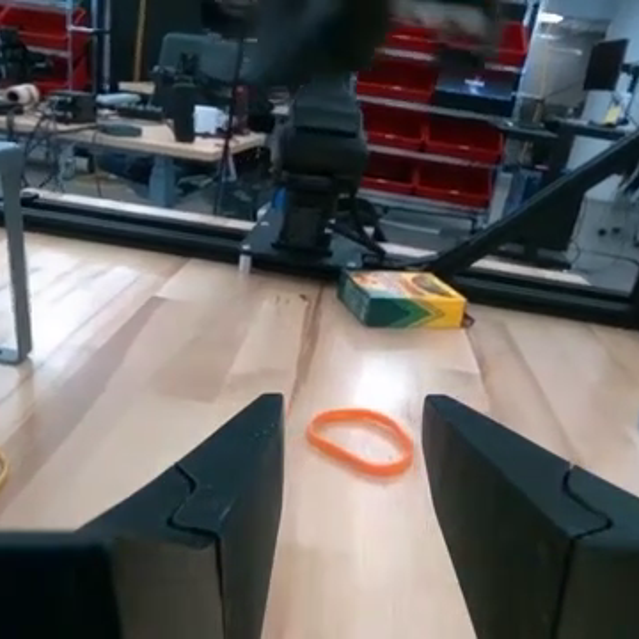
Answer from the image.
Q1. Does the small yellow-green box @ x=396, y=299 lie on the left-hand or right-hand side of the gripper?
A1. Confirmed: right.

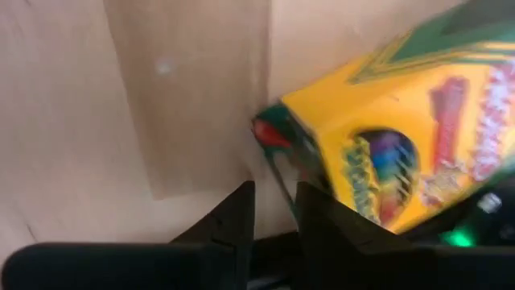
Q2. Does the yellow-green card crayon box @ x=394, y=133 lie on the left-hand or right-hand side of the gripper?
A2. Confirmed: right.

